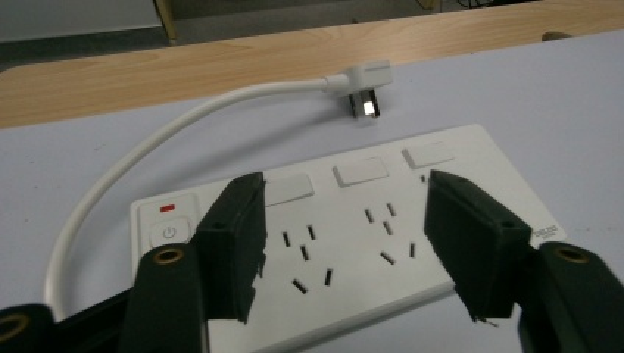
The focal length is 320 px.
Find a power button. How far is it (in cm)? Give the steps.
Location: (169, 231)
Edges: (150, 234), (188, 228)
Size in the image = sqrt((188 - 150)^2 + (234 - 228)^2) = 38 px
True size: about 1.7 cm
Distance from the camera = focal length * true size / size in the image = 320 * 1.7 / 38 = 14.3 cm
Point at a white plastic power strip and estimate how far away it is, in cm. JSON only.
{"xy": [353, 269], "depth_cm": 14.9}
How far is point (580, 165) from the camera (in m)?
0.227
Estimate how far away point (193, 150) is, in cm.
21.1
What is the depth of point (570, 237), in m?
0.194
